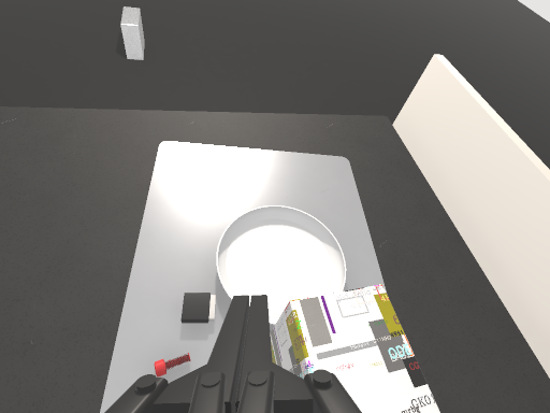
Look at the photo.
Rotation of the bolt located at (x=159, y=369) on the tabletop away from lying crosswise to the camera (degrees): 22
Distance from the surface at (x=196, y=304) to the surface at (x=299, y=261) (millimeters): 151
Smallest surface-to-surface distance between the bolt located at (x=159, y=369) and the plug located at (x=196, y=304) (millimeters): 34
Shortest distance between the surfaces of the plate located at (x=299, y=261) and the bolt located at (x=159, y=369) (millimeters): 71
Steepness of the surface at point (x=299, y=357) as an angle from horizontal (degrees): 89
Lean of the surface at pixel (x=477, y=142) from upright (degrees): 0
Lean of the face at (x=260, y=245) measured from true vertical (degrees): 90
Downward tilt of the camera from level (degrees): 52
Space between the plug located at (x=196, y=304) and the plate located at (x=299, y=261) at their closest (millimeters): 12
